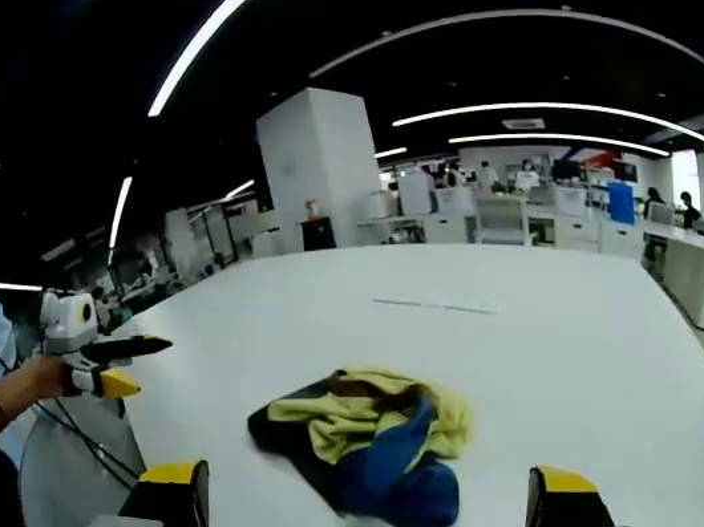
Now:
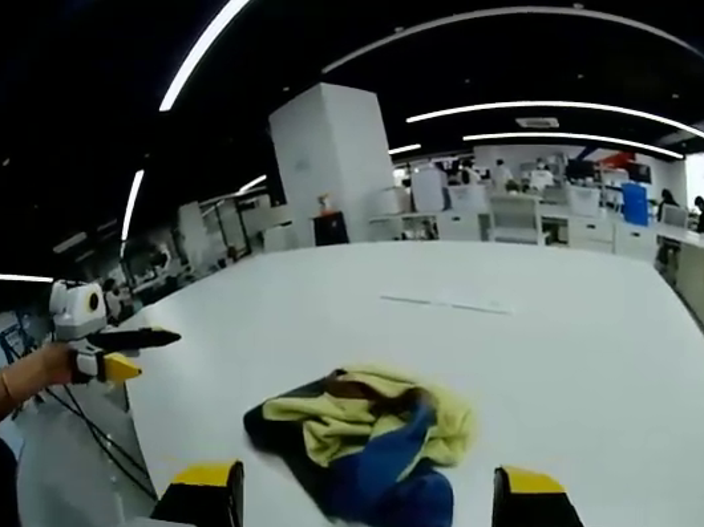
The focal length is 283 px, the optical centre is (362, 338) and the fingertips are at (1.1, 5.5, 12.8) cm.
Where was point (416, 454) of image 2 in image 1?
[420, 448]
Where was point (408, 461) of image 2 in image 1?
[413, 454]
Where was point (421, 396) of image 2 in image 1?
[423, 392]
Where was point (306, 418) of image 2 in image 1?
[311, 418]
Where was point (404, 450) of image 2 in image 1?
[409, 444]
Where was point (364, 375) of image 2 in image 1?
[366, 374]
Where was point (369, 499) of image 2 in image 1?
[378, 493]
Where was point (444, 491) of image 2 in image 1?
[449, 482]
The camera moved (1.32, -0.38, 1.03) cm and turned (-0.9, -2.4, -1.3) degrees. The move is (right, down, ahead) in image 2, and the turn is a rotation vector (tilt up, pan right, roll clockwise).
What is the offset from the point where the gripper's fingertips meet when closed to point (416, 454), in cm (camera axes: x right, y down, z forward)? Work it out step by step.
Same point in image 1: (420, 448)
Lens distortion: small
Corrected for the turn = (420, 448) rotated by (0.9, 2.4, 1.3) degrees = (430, 445)
Parallax in x = 430 − 416 = 14 px
Pixels from centre = 430 − 362 = 68 px
Depth = (focal length × move right − pixels from centre × move ahead) / parallax = (283 × 1.32 − 68 × 1.03) / 14 = (373.56 − 70.04) / 14 = 303.52 / 14 = 21.7 cm
Right of the camera ≈ 4.5 cm
Down from the camera ≈ 9.7 cm
From the fingertips = (right, down, depth) − fingertips = (4.5, 9.7, 21.7) − (1.1, 5.5, 12.8) = (3.4, 4.2, 8.9) cm
Is that point where the fingertips would close? no
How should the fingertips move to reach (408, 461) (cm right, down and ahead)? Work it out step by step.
Same point in image 1: (413, 454)
Lens distortion: too large to triangulate
Depth ≈ 20.5 cm
Right of the camera ≈ 3.6 cm
Down from the camera ≈ 9.7 cm
From the fingertips = (right, down, depth) − fingertips = (3.6, 9.7, 20.5) − (1.1, 5.5, 12.8) = (2.5, 4.2, 7.7) cm
Is that point where the fingertips would close? no
